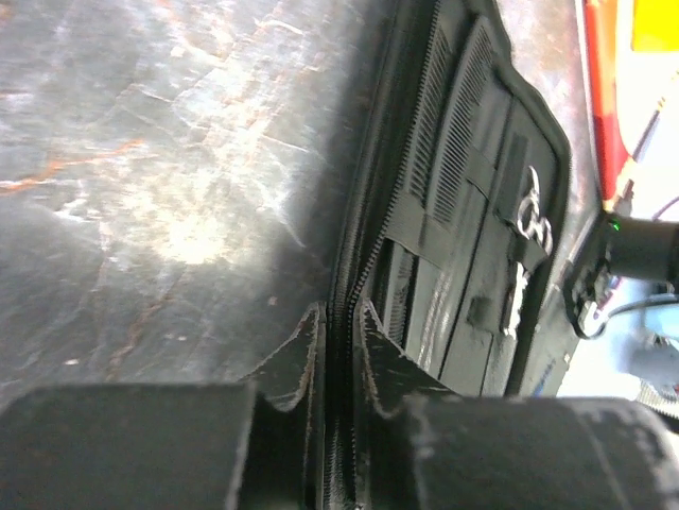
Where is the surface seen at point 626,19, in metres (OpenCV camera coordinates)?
(0.259, -0.218, 0.379)

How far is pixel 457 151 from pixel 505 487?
0.20 m

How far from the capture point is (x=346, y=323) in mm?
142

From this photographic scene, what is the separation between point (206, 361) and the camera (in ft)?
0.44

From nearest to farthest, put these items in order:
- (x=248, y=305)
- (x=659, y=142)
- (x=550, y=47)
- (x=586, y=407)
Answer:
(x=586, y=407) < (x=248, y=305) < (x=550, y=47) < (x=659, y=142)

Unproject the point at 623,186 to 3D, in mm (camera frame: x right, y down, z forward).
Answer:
(290, -73, 430)

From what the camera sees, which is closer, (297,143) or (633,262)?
(297,143)

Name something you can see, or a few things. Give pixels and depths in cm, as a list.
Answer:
- pocketed scissors [530,218]: 29.2 cm
- pouch [477,244]: 24.7 cm

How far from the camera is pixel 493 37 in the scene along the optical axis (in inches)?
8.38

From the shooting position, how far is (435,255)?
0.21m

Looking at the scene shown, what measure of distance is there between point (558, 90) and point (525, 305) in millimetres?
162

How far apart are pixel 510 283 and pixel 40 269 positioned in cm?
27.3

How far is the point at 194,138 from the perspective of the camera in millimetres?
120

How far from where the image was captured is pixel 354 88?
0.16m

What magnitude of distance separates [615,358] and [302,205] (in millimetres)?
652

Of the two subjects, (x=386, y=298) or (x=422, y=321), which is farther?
(x=422, y=321)

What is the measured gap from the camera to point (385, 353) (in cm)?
9.6

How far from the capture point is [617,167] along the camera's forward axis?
409 millimetres
